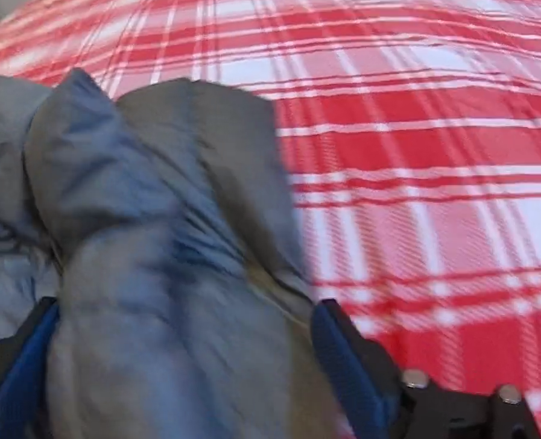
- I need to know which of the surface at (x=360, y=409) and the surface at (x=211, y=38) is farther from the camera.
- The surface at (x=211, y=38).
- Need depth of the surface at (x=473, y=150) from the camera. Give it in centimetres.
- 19.2 cm.
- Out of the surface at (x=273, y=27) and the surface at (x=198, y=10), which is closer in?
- The surface at (x=273, y=27).
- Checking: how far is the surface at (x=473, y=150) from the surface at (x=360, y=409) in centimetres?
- 17.2 cm.
